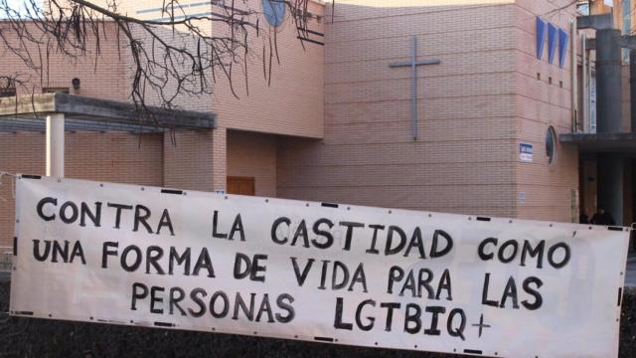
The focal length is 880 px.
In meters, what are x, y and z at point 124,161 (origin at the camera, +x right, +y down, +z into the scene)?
(-4.73, -0.43, 21.50)

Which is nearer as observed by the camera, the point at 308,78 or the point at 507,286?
the point at 507,286

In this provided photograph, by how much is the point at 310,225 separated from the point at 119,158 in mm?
16563

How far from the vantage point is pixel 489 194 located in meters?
23.0

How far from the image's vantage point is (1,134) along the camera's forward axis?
21594 mm

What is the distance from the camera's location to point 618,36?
1045 inches

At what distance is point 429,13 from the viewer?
23.7 meters

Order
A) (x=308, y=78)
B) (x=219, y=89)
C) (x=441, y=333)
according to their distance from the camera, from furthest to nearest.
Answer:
(x=308, y=78)
(x=219, y=89)
(x=441, y=333)

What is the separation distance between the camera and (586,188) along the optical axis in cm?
3194

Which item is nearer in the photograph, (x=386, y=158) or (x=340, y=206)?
(x=340, y=206)

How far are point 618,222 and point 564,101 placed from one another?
464 cm

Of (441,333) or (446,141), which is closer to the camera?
(441,333)

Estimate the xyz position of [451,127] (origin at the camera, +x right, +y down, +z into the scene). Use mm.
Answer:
(3576, -1369, 23500)

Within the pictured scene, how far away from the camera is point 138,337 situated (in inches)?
266

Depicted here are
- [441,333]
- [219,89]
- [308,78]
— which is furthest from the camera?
[308,78]

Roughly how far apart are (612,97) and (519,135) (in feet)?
20.0

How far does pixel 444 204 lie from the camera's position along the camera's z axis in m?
23.4

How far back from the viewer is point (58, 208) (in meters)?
5.58

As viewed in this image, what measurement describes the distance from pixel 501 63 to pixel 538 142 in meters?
2.76

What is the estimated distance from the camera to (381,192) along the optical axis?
2419cm

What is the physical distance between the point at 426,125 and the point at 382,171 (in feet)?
5.76

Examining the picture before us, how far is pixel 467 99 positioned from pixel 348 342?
1836 centimetres

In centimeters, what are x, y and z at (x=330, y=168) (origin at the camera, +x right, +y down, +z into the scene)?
(35, -30, 2491)
